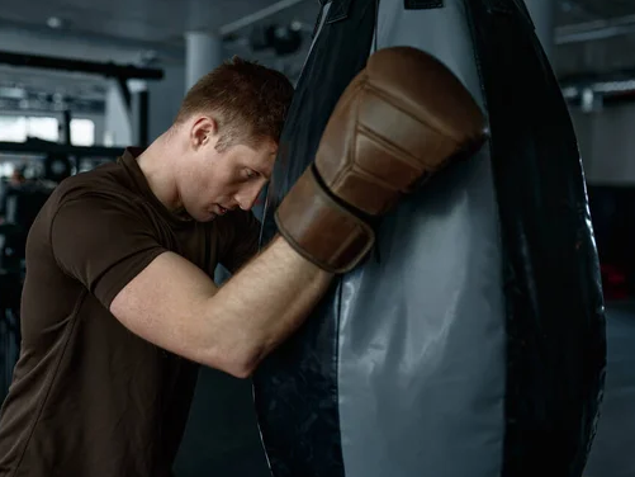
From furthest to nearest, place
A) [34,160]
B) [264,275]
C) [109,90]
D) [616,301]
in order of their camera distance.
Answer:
[34,160]
[109,90]
[616,301]
[264,275]

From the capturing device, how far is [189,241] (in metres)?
1.07

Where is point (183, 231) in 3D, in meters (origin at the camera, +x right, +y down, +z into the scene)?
(-0.22, -0.01, 1.06)

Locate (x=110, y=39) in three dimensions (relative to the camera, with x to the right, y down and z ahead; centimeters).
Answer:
(-196, -188, 610)

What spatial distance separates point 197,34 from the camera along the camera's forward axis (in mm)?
5760

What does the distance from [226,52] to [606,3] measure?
3431 mm

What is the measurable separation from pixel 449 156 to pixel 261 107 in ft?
1.23

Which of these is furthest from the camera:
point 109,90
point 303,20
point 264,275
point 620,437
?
point 109,90

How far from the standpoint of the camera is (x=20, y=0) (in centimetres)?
484

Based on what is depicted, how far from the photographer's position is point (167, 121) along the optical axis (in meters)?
7.43

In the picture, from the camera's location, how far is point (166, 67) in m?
7.42

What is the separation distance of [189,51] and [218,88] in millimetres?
5225

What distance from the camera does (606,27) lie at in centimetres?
514

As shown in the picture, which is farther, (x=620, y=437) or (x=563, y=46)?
(x=563, y=46)

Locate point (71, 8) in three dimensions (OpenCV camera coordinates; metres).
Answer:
(-1.93, -1.81, 5.04)

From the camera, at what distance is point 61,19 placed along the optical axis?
5393mm

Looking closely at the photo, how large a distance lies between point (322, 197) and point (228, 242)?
59 cm

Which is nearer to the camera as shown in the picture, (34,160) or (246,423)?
(246,423)

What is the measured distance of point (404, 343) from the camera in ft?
2.10

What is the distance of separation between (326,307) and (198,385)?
3.00 m

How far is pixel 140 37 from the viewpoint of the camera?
240 inches

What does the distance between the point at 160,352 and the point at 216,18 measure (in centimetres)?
483

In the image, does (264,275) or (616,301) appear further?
(616,301)
